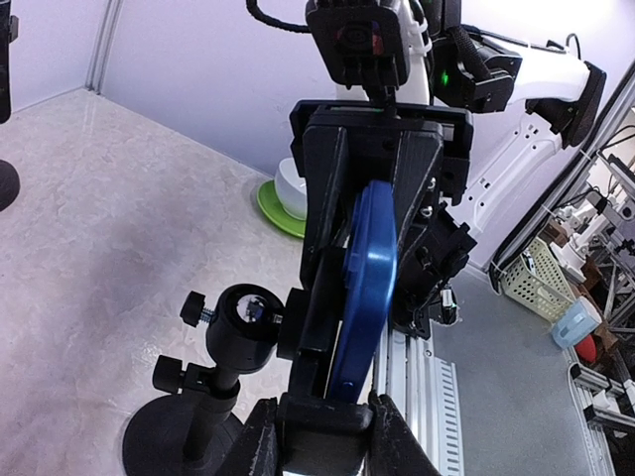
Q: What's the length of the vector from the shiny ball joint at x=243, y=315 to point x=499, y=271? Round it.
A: A string stretched from the shiny ball joint at x=243, y=315 to point x=499, y=271 would measure 29 in.
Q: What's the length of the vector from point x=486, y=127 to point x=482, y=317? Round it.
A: A string stretched from point x=486, y=127 to point x=482, y=317 would measure 14 in.
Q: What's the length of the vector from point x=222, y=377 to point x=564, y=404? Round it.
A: A string stretched from point x=222, y=377 to point x=564, y=404 would measure 26 in.
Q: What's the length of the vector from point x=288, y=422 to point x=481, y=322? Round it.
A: A string stretched from point x=288, y=422 to point x=481, y=322 would measure 23 in.
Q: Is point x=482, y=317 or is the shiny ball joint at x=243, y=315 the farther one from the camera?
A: Of point x=482, y=317 and the shiny ball joint at x=243, y=315, the one with the larger depth is point x=482, y=317.
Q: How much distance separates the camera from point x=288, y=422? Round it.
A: Along the camera's viewing axis, point x=288, y=422 is 3 in out.
